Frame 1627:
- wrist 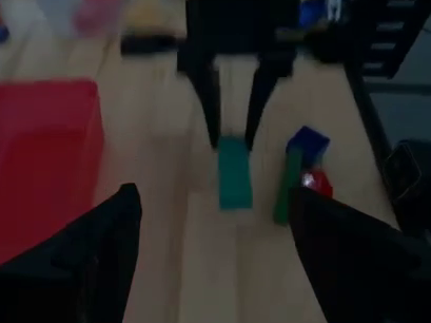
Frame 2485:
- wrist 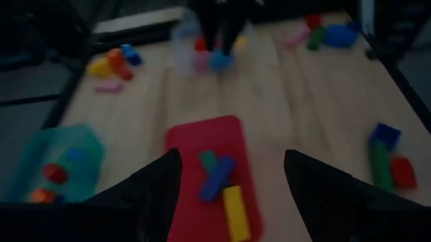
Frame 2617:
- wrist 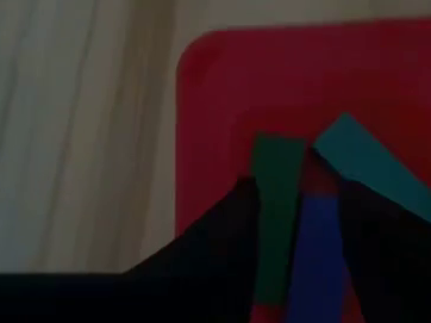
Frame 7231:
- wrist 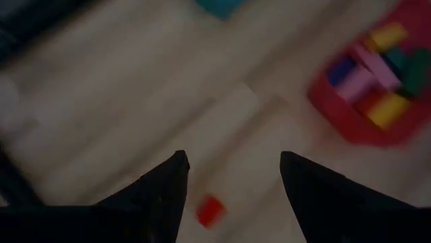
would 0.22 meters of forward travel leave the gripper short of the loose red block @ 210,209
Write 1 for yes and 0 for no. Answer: 0
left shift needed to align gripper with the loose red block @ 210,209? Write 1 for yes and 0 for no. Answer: 1
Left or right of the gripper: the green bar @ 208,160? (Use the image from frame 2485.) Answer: left
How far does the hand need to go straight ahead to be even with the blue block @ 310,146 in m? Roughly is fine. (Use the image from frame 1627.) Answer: 0.23
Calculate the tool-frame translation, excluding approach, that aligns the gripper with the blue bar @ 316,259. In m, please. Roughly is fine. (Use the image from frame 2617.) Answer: right 0.01; down 0.06
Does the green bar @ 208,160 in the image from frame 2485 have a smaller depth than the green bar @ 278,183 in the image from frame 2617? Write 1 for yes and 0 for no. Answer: 0
